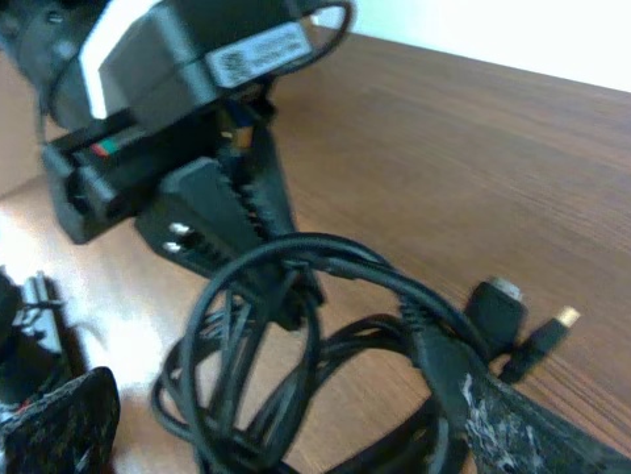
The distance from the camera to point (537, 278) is 0.41 meters.
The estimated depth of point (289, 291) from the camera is 0.17 meters.
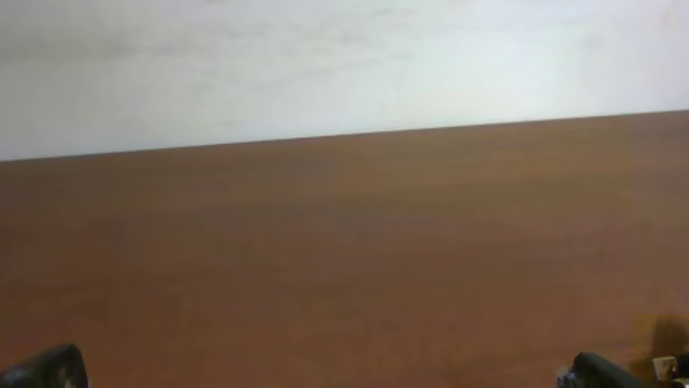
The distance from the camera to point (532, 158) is 0.56 meters.
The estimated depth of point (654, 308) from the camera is 0.35 meters.
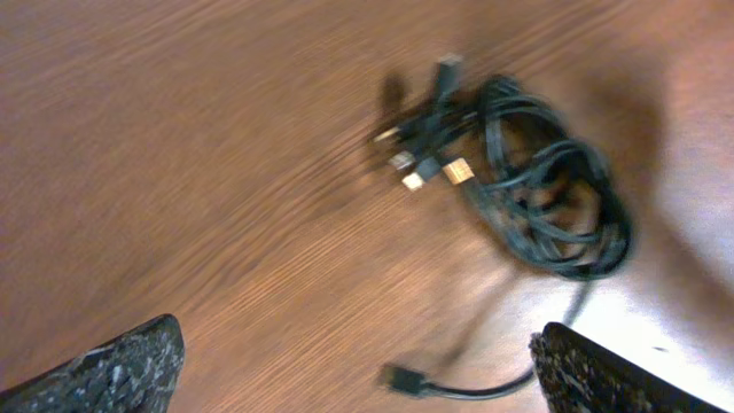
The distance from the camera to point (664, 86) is 0.31 meters.
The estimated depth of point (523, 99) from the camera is 0.26 meters.
